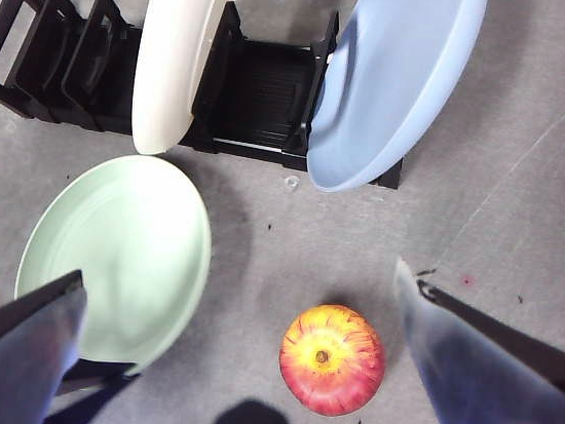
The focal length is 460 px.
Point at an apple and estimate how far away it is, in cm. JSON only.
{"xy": [331, 360], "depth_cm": 30.2}
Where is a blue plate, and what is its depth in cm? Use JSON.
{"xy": [401, 63], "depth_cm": 31.3}
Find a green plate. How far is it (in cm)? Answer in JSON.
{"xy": [118, 251], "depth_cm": 42.9}
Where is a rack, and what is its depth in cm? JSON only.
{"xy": [257, 83], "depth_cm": 43.9}
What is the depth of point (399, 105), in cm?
27.5
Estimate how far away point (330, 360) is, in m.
0.302
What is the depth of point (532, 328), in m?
0.331
